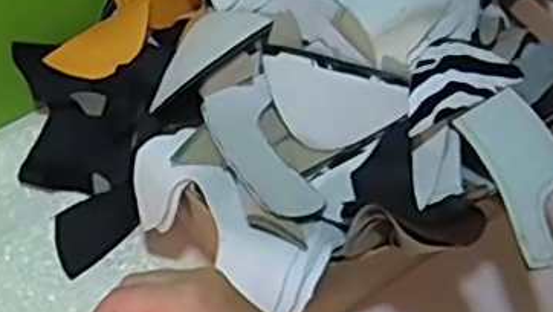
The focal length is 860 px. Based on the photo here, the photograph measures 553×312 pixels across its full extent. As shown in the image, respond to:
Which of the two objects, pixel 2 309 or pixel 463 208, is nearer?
pixel 463 208

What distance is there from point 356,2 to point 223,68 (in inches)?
4.77

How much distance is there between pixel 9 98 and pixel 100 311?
40.5cm

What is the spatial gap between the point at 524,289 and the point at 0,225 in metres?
0.432

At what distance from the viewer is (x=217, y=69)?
71.1 centimetres

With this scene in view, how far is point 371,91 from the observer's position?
0.632 m

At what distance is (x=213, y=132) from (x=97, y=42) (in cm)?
17.0

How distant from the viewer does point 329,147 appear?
2.131ft

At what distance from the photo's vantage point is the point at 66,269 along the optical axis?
2.265 feet

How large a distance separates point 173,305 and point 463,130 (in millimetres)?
298

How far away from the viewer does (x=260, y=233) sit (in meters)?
0.590

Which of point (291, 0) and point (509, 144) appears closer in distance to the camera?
point (509, 144)

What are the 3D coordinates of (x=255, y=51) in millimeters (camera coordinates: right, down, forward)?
(-17, -84, 692)

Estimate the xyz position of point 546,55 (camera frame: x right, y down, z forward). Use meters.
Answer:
(0.227, -0.085, 0.736)

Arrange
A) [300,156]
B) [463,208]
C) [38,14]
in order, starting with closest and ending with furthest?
[463,208]
[300,156]
[38,14]

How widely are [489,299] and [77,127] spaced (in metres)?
0.374

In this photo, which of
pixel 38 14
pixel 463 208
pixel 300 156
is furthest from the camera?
pixel 38 14

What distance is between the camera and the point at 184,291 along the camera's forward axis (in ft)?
1.338

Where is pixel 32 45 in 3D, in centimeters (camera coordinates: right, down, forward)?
(-21.4, -9.7, 74.4)

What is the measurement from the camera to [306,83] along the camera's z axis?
2.153ft

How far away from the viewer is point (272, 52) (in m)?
0.676

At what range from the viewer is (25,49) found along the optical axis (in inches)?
29.31

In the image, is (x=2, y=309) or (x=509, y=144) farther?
(x=2, y=309)
